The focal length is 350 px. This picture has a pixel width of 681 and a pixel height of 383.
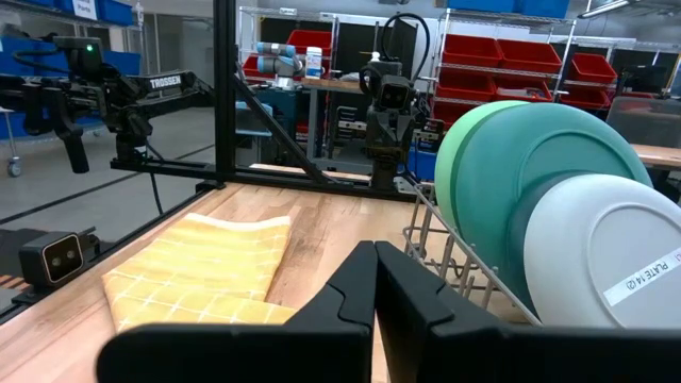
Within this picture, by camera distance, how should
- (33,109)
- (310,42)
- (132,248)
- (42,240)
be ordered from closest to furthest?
(42,240) → (132,248) → (33,109) → (310,42)

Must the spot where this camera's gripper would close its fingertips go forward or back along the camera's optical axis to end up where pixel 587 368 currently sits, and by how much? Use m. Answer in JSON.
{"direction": "back", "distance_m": 0.074}

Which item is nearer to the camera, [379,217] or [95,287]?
[95,287]

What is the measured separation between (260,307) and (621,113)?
3566 millimetres

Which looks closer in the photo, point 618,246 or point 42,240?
point 618,246

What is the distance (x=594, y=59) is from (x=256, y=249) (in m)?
4.331

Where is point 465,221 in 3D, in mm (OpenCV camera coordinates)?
(137, 31, 382)

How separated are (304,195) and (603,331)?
72.2 cm

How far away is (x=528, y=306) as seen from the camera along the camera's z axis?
340 millimetres

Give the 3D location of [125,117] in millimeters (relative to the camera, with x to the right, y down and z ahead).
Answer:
(-483, -170, 757)

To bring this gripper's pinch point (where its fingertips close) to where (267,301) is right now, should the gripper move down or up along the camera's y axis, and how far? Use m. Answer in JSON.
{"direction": "down", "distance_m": 0.105}

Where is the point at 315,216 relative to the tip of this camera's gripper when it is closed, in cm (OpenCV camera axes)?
(-6.1, 2.4, 53.3)

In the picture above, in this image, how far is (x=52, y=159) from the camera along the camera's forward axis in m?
3.453

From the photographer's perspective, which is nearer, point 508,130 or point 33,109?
point 508,130

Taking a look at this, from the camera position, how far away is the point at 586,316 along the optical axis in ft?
0.921

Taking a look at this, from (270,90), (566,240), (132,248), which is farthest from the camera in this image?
(270,90)

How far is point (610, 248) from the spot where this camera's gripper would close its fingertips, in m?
0.294

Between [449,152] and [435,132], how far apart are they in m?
0.189

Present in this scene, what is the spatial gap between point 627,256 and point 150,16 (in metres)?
5.409

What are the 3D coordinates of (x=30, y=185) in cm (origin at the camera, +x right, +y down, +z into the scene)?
(-251.2, -6.6, 273.6)

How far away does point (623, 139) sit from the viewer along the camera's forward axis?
0.401 meters

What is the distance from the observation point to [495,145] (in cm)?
38.1

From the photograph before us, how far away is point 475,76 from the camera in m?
3.465

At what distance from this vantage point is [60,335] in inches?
12.44

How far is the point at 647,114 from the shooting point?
9.172ft

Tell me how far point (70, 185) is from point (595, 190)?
11.622ft

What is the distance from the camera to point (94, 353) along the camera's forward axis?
0.984 ft
